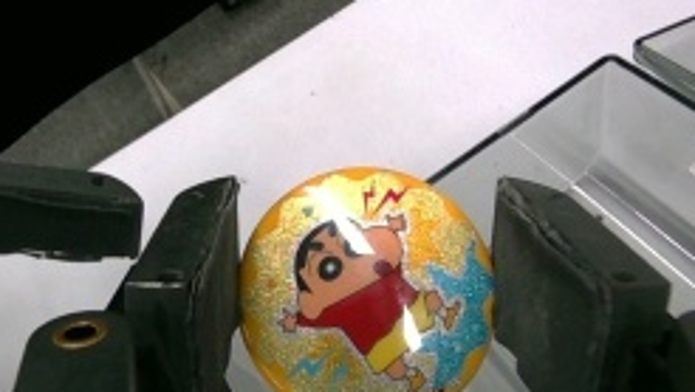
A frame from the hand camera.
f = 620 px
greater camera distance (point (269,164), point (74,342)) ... point (269,164)
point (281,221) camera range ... 9 centimeters
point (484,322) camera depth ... 9 centimeters
